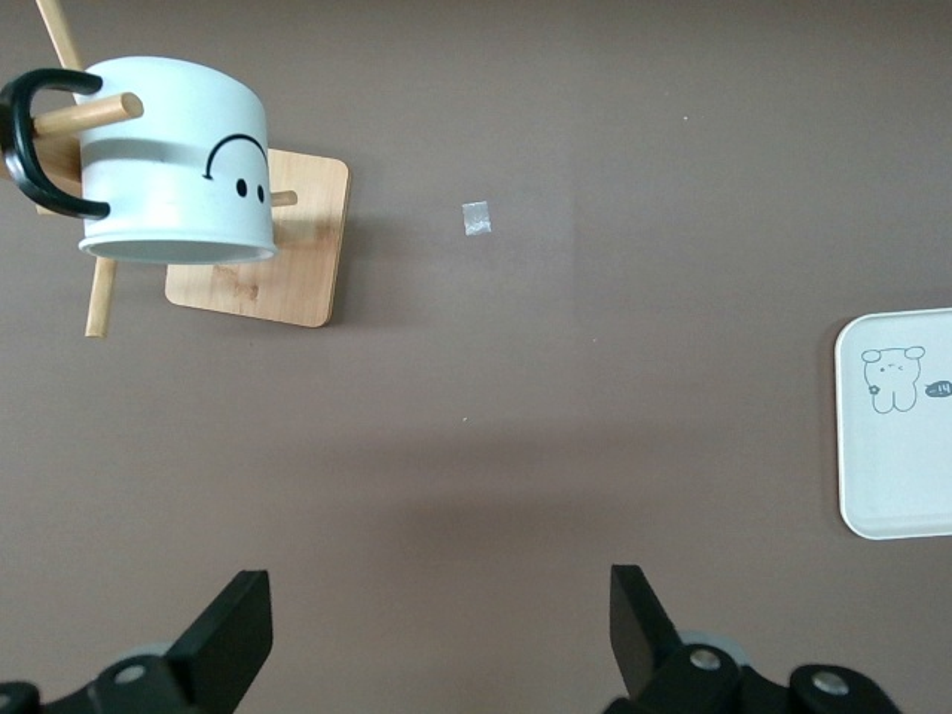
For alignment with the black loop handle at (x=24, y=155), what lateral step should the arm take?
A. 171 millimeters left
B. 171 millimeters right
A.
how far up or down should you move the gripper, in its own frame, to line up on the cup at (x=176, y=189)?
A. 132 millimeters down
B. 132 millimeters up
B.
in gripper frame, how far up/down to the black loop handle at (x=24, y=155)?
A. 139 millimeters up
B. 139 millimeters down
A.
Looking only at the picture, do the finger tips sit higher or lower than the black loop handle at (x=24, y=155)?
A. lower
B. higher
A.
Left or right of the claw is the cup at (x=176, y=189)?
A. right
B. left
B.
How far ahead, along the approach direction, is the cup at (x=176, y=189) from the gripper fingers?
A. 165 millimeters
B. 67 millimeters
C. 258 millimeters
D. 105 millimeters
D.
